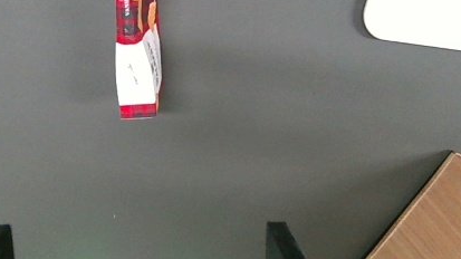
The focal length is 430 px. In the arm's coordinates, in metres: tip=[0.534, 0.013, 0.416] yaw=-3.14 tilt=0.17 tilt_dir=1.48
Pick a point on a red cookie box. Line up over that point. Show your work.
Red cookie box: pixel (135, 20)
Spot straight below the gripper: (161, 22)
Gap right in the picture ≈ -0.026 m
Gap up in the picture ≈ 0.017 m
Picture right, in the arm's axes = (cos(yaw), sin(yaw)) = (cos(-3.14), sin(-3.14)) = (-1.000, -0.002)
Picture up, in the arm's axes = (-sin(yaw), cos(yaw)) = (0.002, -1.000)
Move = gap right * picture right + gap up * picture up = -0.026 * (-1.000, -0.002) + 0.017 * (0.002, -1.000) = (0.026, -0.017) m
Target = tip + move = (0.534, 0.013) + (0.026, -0.017) = (0.560, -0.004) m
Distance to move = sqrt(0.026^2 + (-0.017)^2) = 0.031 m
Already lined up (within 0.02 m)? 0.031 >= 0.02, so no
